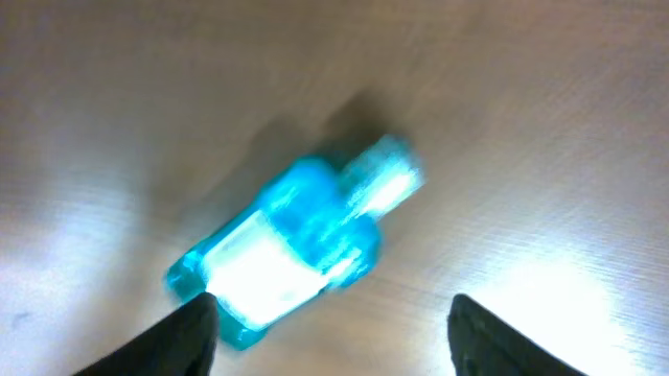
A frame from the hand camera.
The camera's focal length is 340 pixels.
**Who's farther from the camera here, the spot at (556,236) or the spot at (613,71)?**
I'd go with the spot at (556,236).

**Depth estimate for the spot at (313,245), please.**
The depth is 170 mm.

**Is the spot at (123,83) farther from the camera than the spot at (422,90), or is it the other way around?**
The spot at (123,83).

